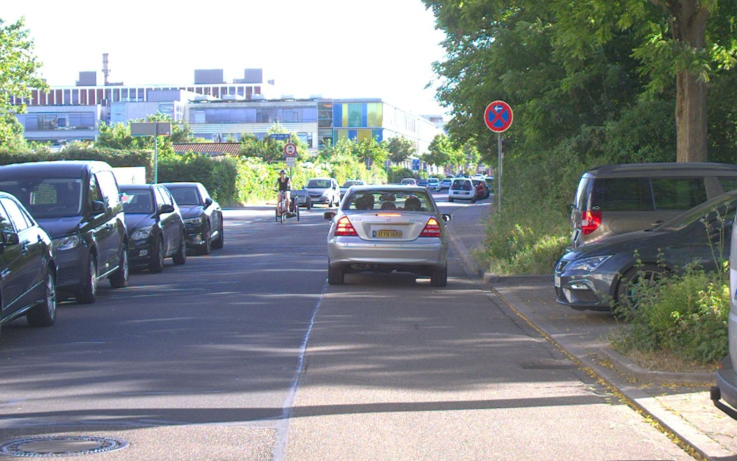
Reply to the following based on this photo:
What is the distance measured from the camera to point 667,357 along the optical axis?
14243 mm

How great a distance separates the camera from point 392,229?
2328 cm

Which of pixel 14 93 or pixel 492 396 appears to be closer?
pixel 492 396

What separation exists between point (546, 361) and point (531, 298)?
7318 mm

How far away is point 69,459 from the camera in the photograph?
9.50 metres

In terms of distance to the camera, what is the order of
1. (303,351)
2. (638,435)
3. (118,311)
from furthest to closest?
1. (118,311)
2. (303,351)
3. (638,435)

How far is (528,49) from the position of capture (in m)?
40.0

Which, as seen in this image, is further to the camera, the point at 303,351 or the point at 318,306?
the point at 318,306

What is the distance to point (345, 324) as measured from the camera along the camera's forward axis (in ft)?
60.2

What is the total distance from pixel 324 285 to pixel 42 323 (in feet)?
22.8

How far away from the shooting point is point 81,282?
20990 millimetres

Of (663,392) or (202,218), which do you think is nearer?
(663,392)

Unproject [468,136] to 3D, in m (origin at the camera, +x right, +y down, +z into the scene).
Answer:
(3.22, -3.00, 55.98)

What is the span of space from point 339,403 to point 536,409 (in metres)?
1.34

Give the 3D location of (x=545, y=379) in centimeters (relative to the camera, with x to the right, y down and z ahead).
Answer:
(138, 115, 1355)

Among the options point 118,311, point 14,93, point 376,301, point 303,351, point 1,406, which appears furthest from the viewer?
point 14,93

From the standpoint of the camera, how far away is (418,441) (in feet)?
33.6

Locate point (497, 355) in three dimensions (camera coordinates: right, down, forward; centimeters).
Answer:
(114, 110, 1537)

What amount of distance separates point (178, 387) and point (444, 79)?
4127 centimetres

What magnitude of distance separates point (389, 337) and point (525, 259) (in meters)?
10.3

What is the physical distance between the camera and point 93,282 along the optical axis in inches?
827

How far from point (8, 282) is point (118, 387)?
3.45 m

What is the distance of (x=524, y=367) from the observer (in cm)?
1445
